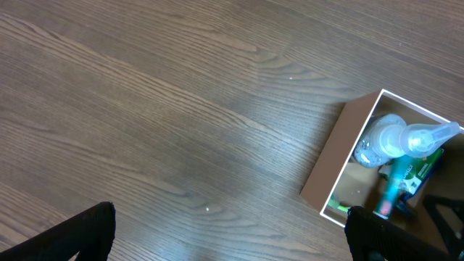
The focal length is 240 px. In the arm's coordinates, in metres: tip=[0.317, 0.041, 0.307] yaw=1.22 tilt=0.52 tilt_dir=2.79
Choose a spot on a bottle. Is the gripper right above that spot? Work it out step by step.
Bottle: pixel (392, 140)
Going straight down, the gripper lands at: (232, 162)
Error right in the picture: about 0.186 m
Error up in the picture: about 0.035 m
Picture right, in the arm's axes = (cos(yaw), sin(yaw)) = (cos(1.22), sin(1.22)) = (0.344, 0.939)
Picture up, in the arm's axes = (-sin(yaw), cos(yaw)) = (-0.939, 0.344)
Move = error right * picture right + error up * picture up = 0.186 * (0.344, 0.939) + 0.035 * (-0.939, 0.344) = (0.031, 0.187) m
Target = tip + move = (0.317, 0.041) + (0.031, 0.187) = (0.348, 0.228) m
Length of the move = sqrt(0.031^2 + 0.187^2) = 0.190 m
Lined up (within 0.02 m)? 0.190 >= 0.02, so no
